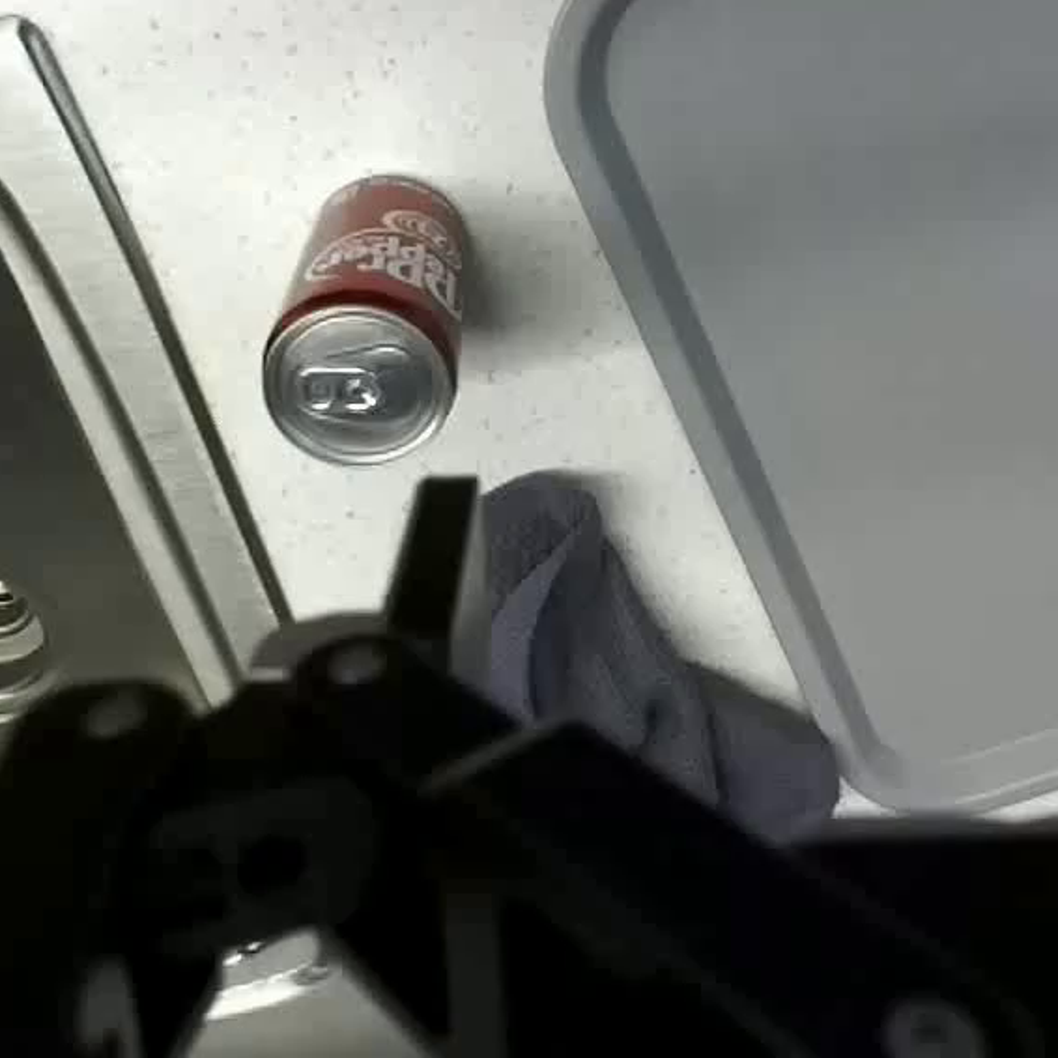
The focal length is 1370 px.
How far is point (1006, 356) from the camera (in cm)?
50.9
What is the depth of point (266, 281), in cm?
48.5
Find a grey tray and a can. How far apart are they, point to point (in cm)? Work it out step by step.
Grey tray: pixel (1042, 116), depth ≈ 46.6 cm
Can: pixel (361, 344), depth ≈ 38.5 cm
Difference in the image plane ≈ 23.2 cm
Depth difference = 46.6 − 38.5 = 8.1 cm
Straight-line distance = √(difference in the image plane² + depth difference²) = √(23.2² + 8.1²) = 24.6 cm
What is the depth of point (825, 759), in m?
0.586
